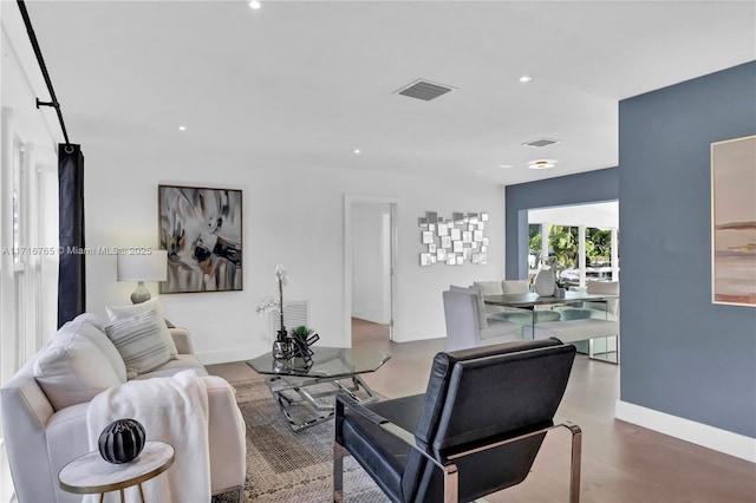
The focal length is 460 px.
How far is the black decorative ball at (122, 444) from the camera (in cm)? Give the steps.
Edge pixels: (98, 441), (146, 441)
Actual size ≈ 16.6 cm
Size in pixels = 146 - 98 = 48 px
Depth = focal length × actual size / size in pixels = 460 × 16.6 / 48 = 159.1 cm
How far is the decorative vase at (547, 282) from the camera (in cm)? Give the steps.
Edge pixels: (545, 269), (545, 296)
Actual size ≈ 32.1 cm
Size in pixels = 296 - 269 = 27 px
Depth = focal length × actual size / size in pixels = 460 × 32.1 / 27 = 546.9 cm
